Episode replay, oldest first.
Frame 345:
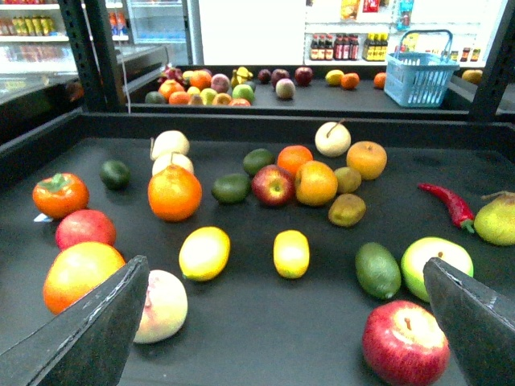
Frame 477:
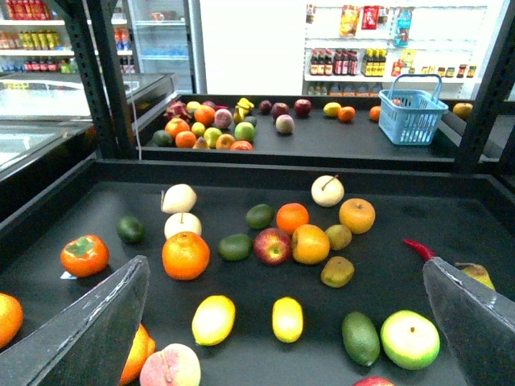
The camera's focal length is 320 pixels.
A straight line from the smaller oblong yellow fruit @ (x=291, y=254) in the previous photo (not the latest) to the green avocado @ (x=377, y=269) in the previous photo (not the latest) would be 12.2 cm long.
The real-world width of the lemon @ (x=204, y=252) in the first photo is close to 7.2 cm.
